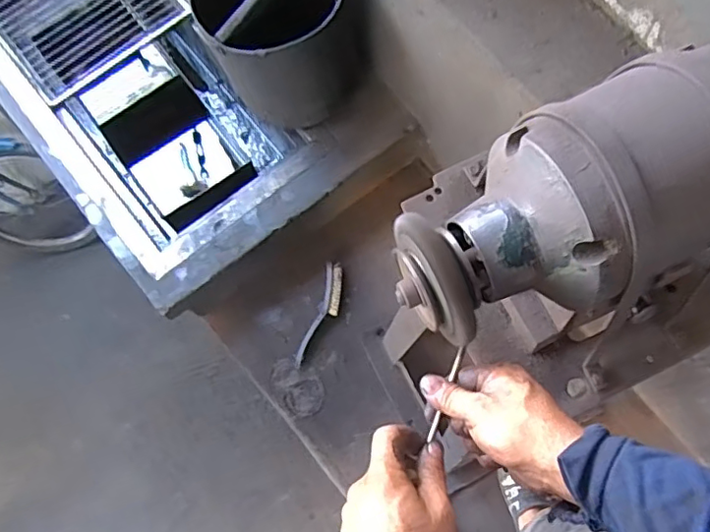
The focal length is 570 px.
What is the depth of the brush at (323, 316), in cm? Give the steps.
Opposite edges: (339, 262), (301, 368)
Real span across the view ≈ 27.0 cm
Span in the image = √((339 - 301)² + (368 - 262)²) = 113 px
Distance from the camera = focal length · real span / span in the image = 570 · 27.0 / 113 = 136.2 cm
